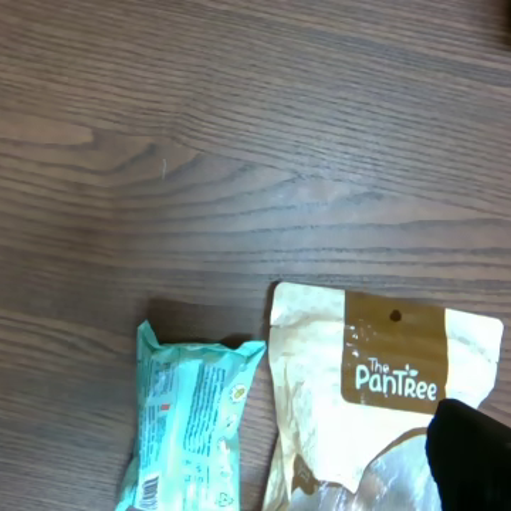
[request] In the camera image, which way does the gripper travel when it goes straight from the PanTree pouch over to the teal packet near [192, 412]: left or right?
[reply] left
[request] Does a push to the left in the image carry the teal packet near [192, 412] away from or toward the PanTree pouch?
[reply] away from
